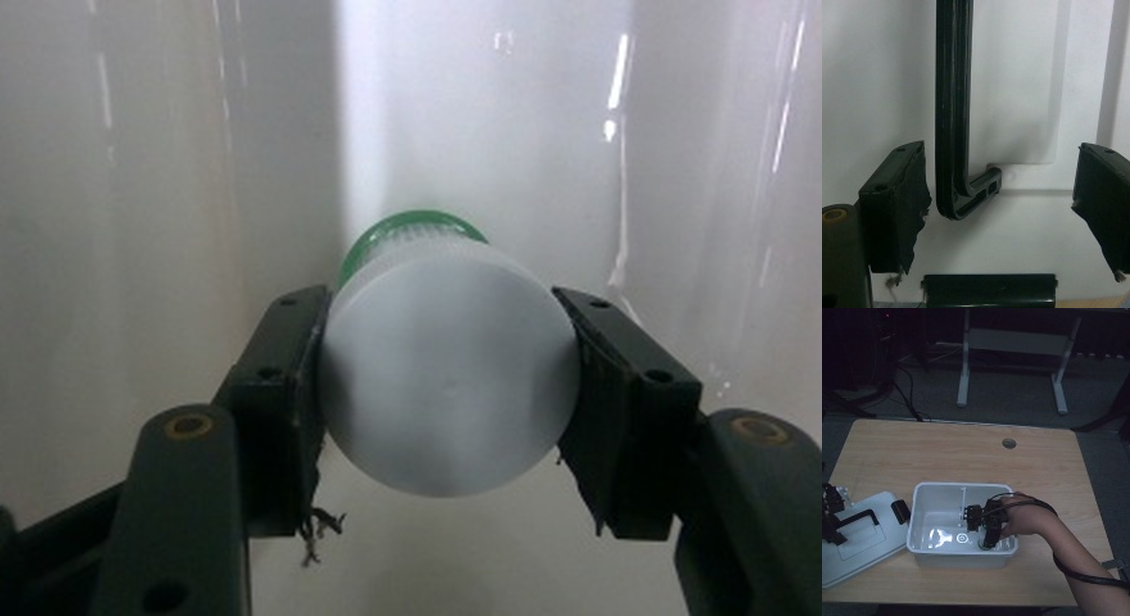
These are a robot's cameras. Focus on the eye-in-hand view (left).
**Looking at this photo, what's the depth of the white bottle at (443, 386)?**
That's 8.6cm.

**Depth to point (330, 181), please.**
Estimated at 15.7cm.

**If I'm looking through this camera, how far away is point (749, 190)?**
Approximately 16.4cm.

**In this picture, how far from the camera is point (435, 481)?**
It's roughly 8.8cm from the lens.

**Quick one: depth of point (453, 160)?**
The depth is 15.7cm.

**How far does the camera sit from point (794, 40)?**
Maybe 15.2cm.

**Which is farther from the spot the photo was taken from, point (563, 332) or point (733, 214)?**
I think point (733, 214).

